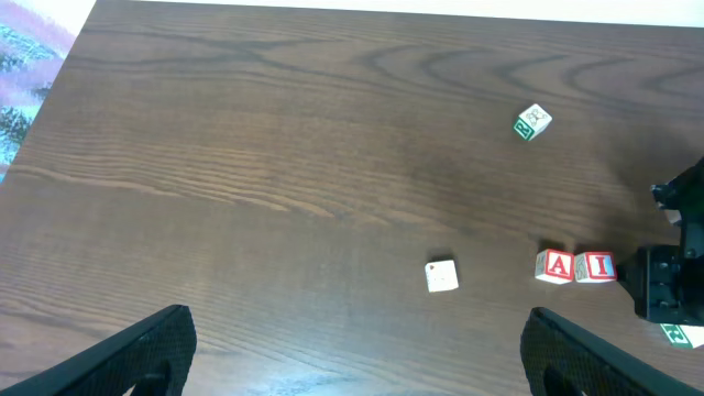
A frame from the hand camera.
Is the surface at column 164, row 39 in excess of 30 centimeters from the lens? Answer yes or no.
Yes
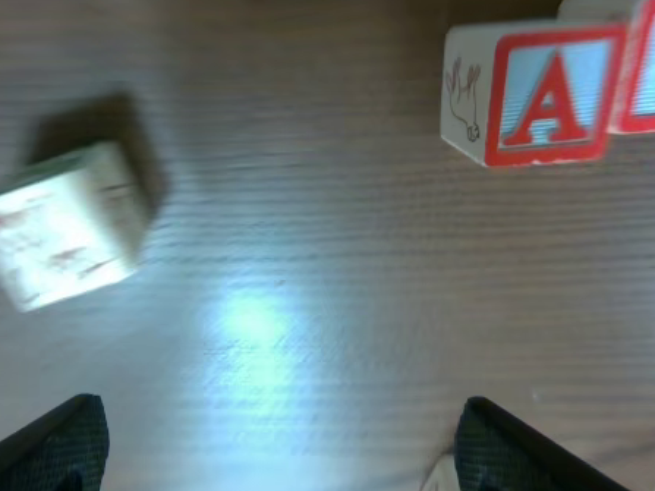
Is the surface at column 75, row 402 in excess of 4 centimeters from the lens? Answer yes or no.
Yes
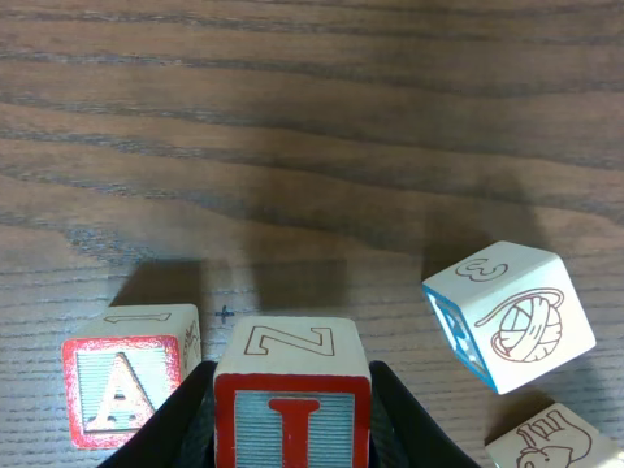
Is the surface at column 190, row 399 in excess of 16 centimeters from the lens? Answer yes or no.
No
